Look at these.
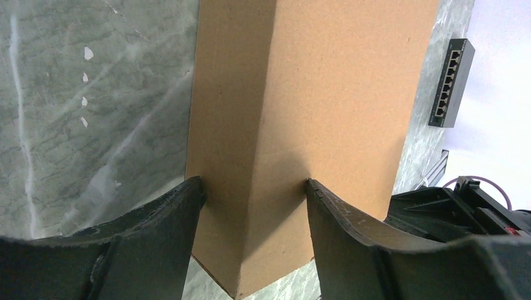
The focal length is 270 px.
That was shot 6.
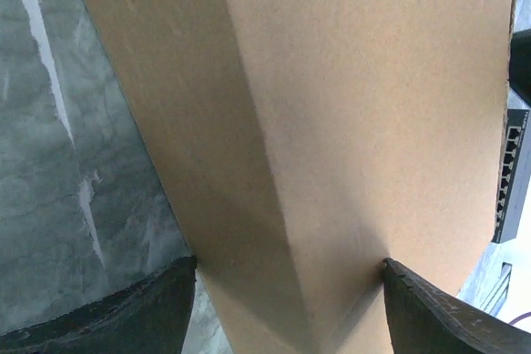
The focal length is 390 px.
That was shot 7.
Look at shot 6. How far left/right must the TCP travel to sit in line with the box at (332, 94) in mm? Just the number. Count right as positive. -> 42
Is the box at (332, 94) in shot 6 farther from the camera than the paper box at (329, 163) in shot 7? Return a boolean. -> true
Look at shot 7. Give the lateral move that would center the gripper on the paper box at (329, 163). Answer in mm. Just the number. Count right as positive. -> 13
